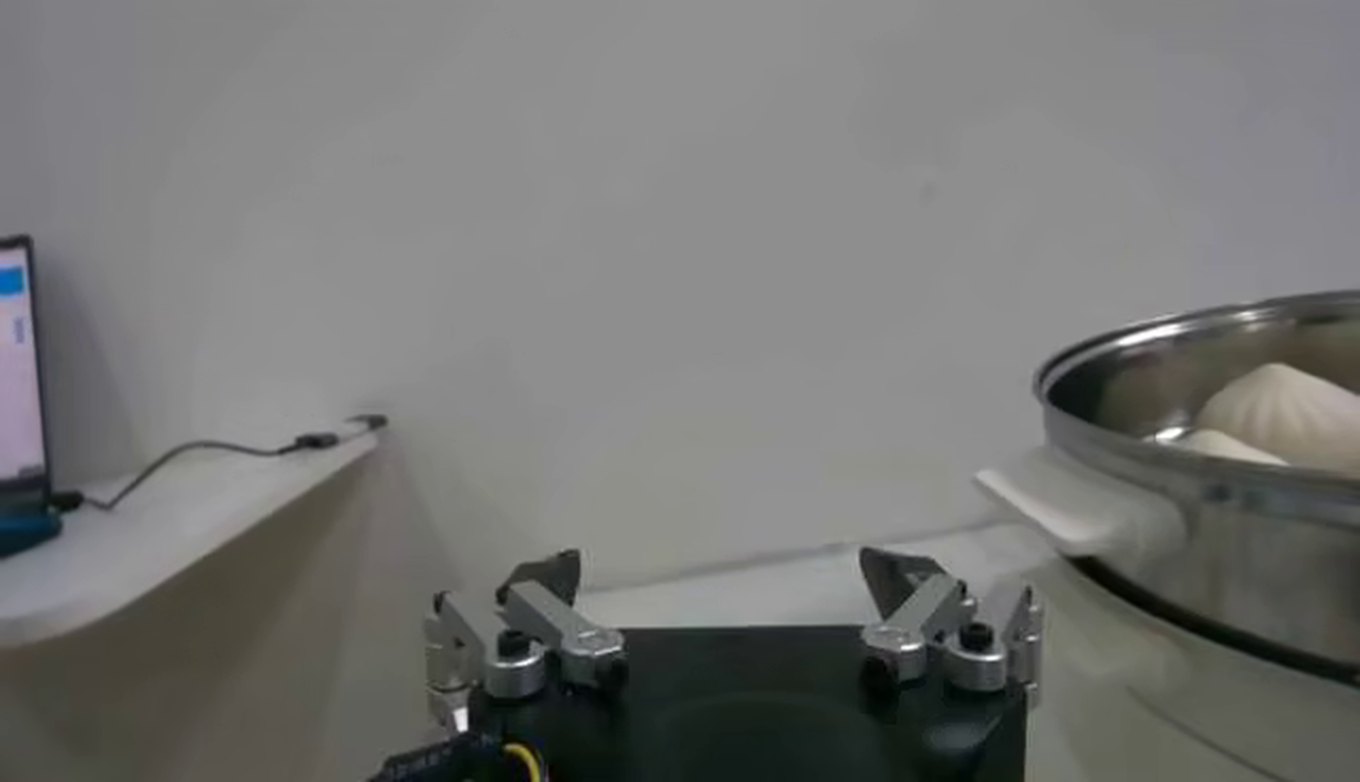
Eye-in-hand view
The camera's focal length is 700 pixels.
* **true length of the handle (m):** 0.084
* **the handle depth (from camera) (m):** 0.269
